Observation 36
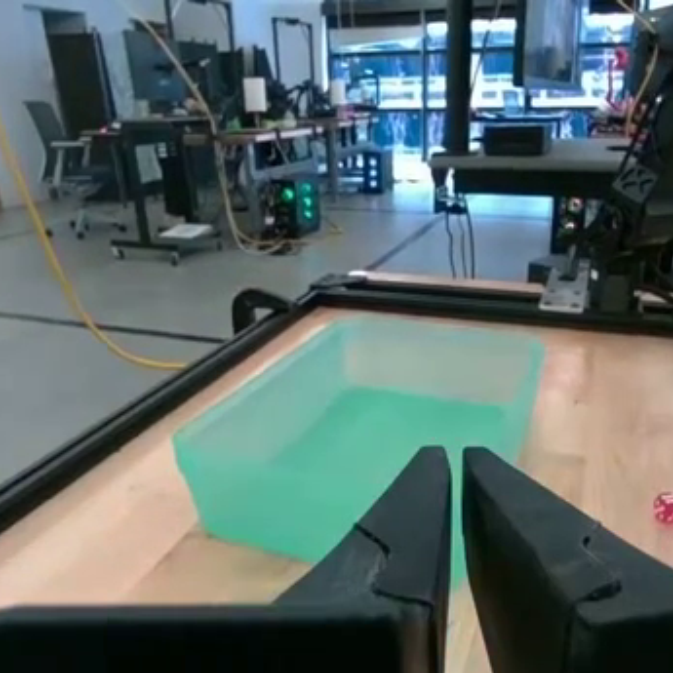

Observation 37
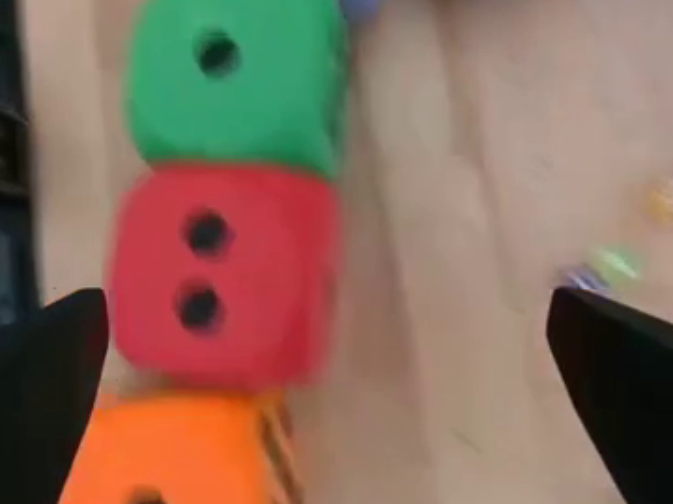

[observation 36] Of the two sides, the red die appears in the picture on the right.
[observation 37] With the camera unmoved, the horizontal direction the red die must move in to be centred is right.
